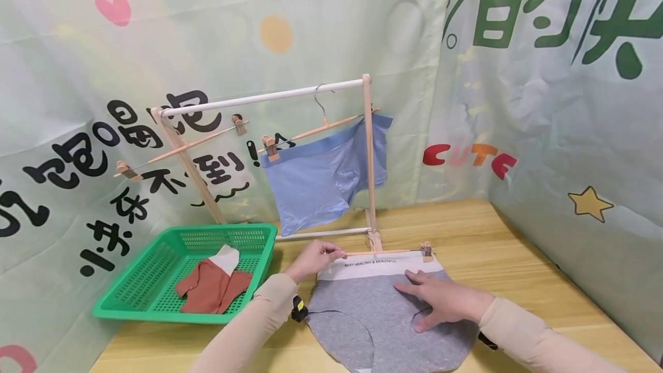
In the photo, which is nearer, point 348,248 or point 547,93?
point 547,93

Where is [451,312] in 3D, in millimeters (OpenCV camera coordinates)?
(208, 233, 404)

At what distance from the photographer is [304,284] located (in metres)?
0.591

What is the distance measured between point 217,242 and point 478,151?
0.811 meters

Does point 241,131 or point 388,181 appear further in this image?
point 388,181

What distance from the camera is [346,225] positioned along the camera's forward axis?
2.403 ft

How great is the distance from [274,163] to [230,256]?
38.1 cm

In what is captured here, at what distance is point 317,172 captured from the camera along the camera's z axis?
0.550 metres

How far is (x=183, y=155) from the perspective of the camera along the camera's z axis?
56.4 cm

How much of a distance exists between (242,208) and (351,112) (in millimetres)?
482

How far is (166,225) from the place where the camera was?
0.742 metres

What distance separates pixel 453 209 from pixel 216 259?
0.720 m

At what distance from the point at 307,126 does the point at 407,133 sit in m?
0.251

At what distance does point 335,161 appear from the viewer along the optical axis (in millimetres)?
565

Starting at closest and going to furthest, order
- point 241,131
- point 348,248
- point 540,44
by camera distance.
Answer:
point 540,44 → point 241,131 → point 348,248

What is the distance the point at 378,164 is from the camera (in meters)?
0.649

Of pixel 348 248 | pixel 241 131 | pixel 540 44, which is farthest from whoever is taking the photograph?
pixel 348 248

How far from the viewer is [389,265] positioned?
0.596 meters

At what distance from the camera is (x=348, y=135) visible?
0.551 metres

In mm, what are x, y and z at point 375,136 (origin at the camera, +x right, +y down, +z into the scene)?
(122, -140, 612)

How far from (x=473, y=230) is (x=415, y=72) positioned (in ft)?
1.571

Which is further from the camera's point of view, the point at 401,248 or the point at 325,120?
the point at 401,248

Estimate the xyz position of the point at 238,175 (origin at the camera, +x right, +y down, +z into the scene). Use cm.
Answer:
(-25.7, -3.4, 69.9)
